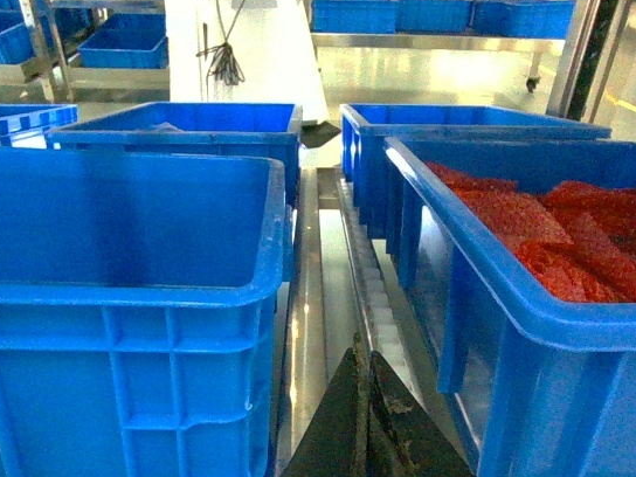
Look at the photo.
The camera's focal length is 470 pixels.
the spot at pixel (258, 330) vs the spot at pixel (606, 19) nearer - The spot at pixel (258, 330).
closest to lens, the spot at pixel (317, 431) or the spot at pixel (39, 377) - The spot at pixel (317, 431).
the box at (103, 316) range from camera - 202 mm.
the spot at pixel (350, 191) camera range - 933 mm.
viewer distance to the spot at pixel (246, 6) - 1460 mm.
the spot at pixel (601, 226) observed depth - 545 mm.
